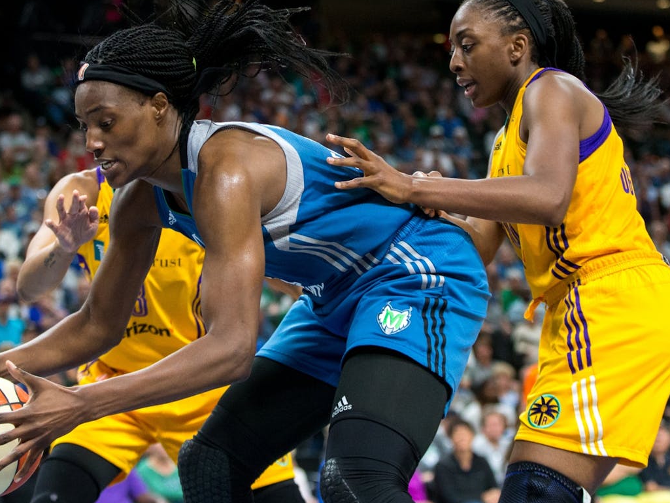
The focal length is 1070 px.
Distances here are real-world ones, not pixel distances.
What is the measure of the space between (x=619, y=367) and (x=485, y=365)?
7.85m

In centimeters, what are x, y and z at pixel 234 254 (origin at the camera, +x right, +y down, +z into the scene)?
(-26, 1, 283)

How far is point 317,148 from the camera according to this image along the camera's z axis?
329 cm

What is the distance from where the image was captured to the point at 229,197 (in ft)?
9.47

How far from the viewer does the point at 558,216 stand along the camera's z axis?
322 centimetres

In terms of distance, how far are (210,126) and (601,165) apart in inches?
48.8

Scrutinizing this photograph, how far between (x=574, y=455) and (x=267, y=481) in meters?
1.30

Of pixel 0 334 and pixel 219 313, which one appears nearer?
pixel 219 313

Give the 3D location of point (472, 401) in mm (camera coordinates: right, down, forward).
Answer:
(1302, 1419, 10145)

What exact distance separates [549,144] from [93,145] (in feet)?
4.41

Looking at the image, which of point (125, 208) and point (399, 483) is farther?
point (125, 208)

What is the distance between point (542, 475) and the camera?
10.6ft

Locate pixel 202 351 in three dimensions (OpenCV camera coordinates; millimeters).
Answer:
(-340, 256, 2753)

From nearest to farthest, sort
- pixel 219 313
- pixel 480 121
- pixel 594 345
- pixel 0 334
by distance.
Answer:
pixel 219 313, pixel 594 345, pixel 0 334, pixel 480 121

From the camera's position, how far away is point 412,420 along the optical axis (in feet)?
9.86

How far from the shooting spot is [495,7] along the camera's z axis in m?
3.56

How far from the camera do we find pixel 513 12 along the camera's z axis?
141 inches

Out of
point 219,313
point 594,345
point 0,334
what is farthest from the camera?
point 0,334

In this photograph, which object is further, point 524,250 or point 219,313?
point 524,250

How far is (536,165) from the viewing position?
3.22 meters

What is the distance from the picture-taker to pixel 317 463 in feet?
29.5

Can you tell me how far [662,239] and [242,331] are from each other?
13.2 metres

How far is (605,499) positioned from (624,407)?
20.0ft
